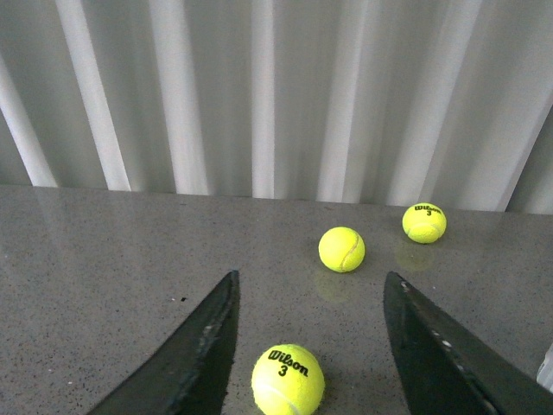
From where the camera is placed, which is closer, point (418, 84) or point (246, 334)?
point (246, 334)

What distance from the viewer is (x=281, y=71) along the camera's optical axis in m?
0.560

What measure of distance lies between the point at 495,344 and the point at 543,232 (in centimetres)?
34.0

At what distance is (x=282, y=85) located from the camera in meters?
0.573

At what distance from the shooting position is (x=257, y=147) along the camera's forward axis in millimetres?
640

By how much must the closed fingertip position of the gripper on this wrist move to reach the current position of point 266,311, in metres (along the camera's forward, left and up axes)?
(0.339, 0.021, -0.105)

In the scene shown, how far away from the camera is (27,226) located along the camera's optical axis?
23.11 inches

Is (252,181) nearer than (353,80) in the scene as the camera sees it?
No

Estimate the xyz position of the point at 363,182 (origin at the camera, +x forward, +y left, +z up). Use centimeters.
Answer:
(67.3, -17.0, 5.8)

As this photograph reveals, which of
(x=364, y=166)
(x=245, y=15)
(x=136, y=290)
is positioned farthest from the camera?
(x=364, y=166)

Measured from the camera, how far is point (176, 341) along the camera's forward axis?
7.1 cm

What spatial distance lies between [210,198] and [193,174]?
0.191 ft

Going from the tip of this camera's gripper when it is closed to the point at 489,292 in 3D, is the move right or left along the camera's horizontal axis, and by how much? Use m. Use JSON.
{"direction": "right", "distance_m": 0.295}

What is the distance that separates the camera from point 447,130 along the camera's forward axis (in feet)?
1.979

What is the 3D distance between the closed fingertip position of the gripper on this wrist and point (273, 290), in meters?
0.382

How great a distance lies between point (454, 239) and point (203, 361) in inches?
24.64

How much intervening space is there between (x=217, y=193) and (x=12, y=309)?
38.7 cm

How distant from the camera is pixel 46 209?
63.7 cm

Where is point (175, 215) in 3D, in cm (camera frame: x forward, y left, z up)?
(63.0, 18.3, -0.6)

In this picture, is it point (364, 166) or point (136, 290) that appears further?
point (364, 166)

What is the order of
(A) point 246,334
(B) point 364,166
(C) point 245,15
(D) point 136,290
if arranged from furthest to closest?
(B) point 364,166 → (C) point 245,15 → (D) point 136,290 → (A) point 246,334

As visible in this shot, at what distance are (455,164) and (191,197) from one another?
51.6 cm

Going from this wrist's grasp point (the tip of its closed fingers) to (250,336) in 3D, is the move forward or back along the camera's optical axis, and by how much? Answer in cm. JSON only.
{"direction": "forward", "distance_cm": 30.6}

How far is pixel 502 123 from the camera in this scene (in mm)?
596

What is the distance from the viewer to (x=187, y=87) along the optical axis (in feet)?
1.918

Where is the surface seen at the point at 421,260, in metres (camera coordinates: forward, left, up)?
(0.543, -0.229, -0.076)

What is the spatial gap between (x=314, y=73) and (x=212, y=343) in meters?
0.569
